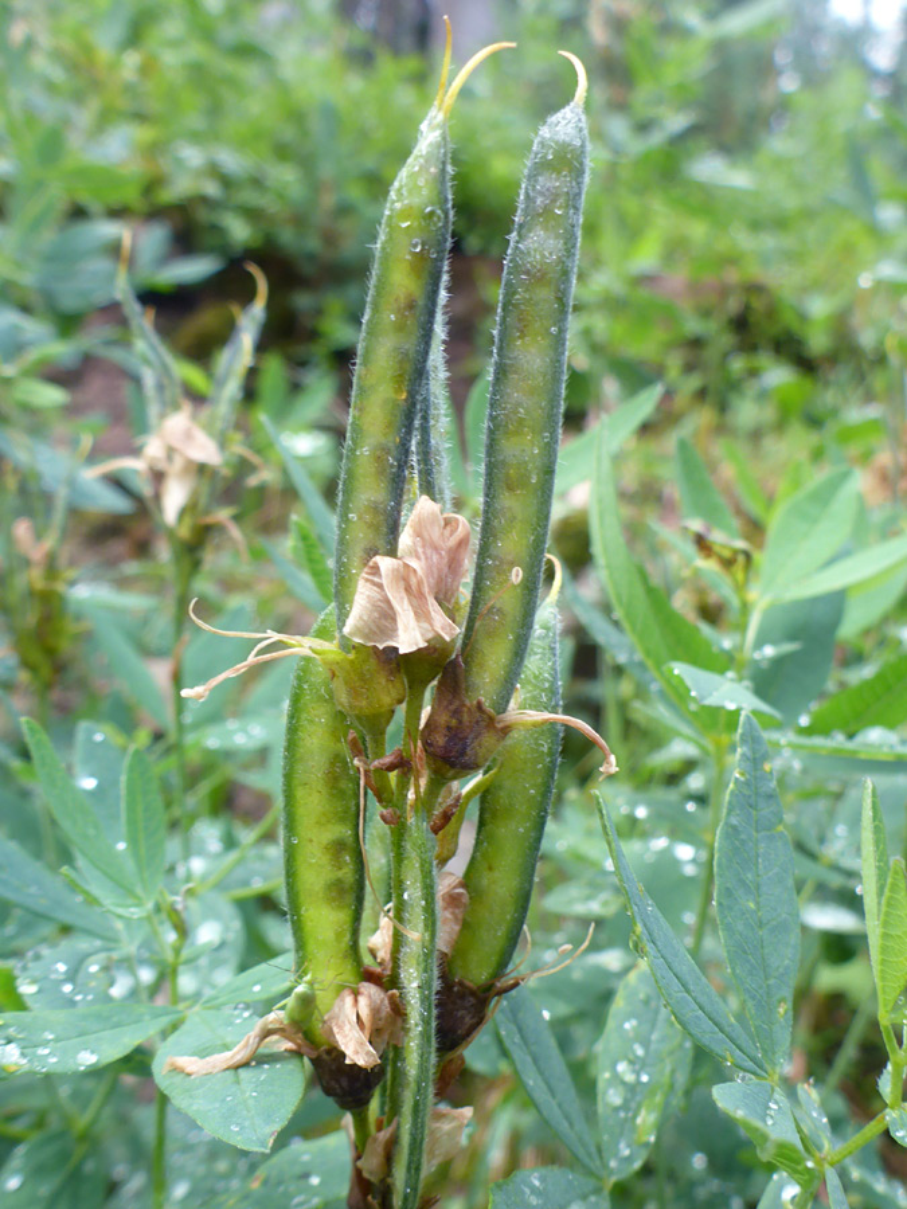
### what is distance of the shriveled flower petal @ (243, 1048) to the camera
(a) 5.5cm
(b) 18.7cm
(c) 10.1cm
(c) 10.1cm

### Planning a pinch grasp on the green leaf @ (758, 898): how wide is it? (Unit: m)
0.007m

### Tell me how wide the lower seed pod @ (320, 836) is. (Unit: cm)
0.6cm

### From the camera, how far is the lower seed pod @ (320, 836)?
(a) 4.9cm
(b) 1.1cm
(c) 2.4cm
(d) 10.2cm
(d) 10.2cm

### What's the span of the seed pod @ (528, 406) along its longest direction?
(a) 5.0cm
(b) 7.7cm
(a) 5.0cm

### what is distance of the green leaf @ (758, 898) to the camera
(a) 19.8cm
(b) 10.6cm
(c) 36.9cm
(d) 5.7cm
(b) 10.6cm

